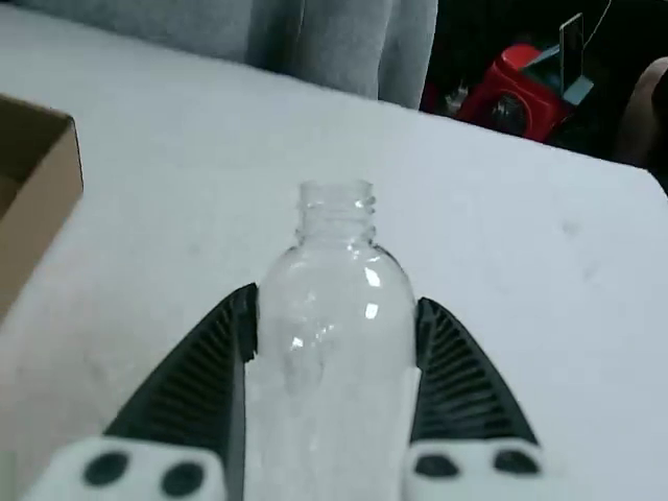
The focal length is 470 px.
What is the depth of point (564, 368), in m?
0.319
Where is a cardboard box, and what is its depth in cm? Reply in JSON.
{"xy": [40, 166], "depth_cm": 23.3}
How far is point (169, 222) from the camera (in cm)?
30.5
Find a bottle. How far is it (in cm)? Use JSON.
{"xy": [337, 302], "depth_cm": 12.5}
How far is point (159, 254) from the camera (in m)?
0.287
